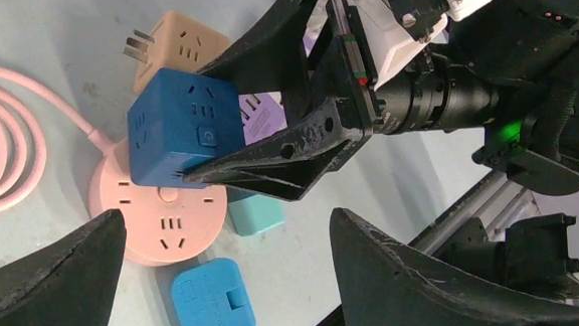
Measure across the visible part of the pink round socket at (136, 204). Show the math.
Physical size ≈ 9.8 cm
Endpoints: (91, 183), (212, 241)
Size in the image = √((212 − 91)² + (241 − 183)²) = 134 px
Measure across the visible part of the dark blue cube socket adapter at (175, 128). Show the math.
Physical size ≈ 7.5 cm
Endpoints: (128, 128), (241, 128)
Size in the image = 241 − 128 = 113 px
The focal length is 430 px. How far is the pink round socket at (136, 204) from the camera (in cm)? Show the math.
Distance = focal length × physical size / size in the image = 430 × 9.8 / 134 = 31.4 cm
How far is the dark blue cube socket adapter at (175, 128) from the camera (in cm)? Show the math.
Distance = focal length × physical size / size in the image = 430 × 7.5 / 113 = 28.5 cm
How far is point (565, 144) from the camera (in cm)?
25.7
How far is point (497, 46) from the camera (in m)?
0.22
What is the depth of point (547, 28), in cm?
20.4
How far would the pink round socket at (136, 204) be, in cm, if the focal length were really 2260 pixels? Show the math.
Distance = focal length × physical size / size in the image = 2260 × 9.8 / 134 = 165.3 cm
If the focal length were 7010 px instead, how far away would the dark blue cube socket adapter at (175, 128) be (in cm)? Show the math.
Distance = focal length × physical size / size in the image = 7010 × 7.5 / 113 = 465.3 cm
